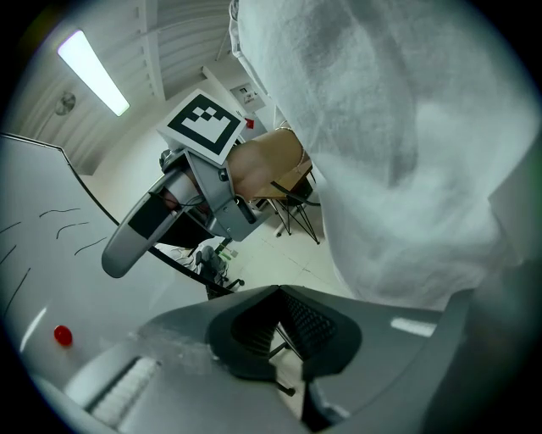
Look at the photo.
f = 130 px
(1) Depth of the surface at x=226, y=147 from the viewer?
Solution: 12.2 cm.
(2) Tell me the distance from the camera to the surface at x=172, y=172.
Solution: 10.8 cm.
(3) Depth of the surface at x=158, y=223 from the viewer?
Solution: 10.2 cm.
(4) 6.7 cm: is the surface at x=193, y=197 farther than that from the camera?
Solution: Yes.
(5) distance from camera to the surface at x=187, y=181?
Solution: 11.9 cm.
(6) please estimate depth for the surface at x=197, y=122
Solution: 10.1 cm.
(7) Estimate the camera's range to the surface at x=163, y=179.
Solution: 10.1 cm.
